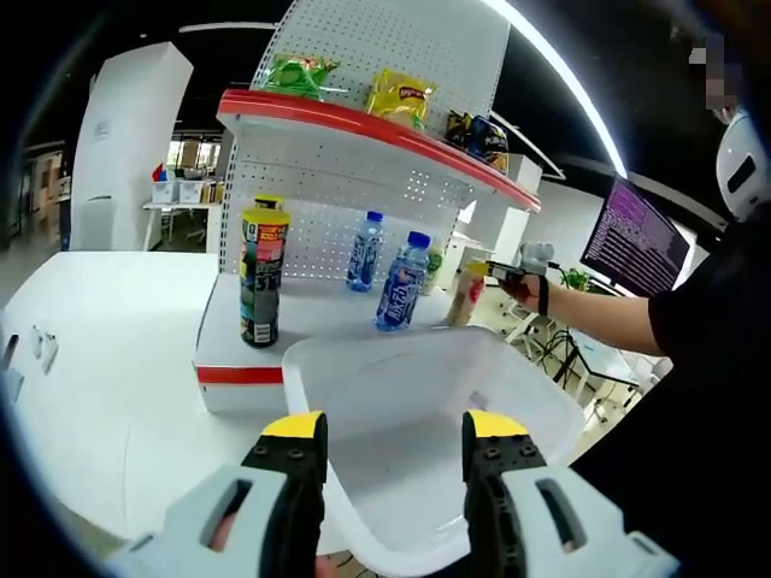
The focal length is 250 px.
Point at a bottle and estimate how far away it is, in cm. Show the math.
Pixel: (402, 288)
Edges: (388, 277), (420, 287)
Apparent size = sqrt((420 - 388)^2 + (287 - 277)^2) = 34 px
True size ≈ 6.2 cm
Distance from the camera = focal length * true size / apparent size = 250 * 6.2 / 34 = 45.6 cm
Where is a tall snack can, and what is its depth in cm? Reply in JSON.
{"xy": [263, 225], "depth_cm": 27.9}
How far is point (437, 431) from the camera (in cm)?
49.1
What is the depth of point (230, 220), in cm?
51.4
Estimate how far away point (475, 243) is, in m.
3.633
